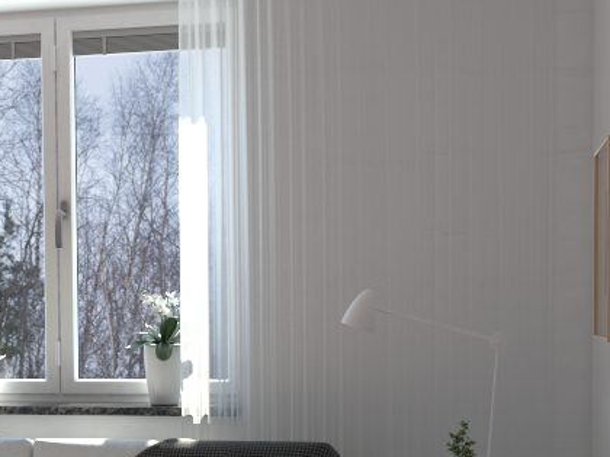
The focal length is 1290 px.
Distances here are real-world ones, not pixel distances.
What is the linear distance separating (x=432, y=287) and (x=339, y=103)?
71 centimetres

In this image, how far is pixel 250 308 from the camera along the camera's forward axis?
4546 mm

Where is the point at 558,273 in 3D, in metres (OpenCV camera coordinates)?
(0.85, 0.16, 4.46)

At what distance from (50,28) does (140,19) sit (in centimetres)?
36

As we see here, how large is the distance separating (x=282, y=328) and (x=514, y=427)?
855mm

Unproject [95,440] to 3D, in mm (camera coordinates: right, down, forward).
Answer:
(-719, 726, 4346)

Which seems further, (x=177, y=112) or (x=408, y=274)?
(x=177, y=112)

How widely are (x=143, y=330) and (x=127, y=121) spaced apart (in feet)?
2.63

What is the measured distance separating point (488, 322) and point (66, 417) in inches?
61.6

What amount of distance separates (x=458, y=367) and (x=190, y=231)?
105 centimetres

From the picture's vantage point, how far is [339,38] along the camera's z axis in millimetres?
4535

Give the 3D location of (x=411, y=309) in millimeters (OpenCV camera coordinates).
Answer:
(362, 279, 4434)

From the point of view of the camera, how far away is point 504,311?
4.42m

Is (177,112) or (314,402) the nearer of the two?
(314,402)

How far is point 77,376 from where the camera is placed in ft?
16.2

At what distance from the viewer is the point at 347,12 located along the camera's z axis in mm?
4521

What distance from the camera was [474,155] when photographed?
176 inches

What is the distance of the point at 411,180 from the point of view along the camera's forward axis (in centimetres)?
446

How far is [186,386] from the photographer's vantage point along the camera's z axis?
4.55m

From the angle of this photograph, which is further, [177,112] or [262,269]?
[177,112]

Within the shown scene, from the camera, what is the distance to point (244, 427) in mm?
4496
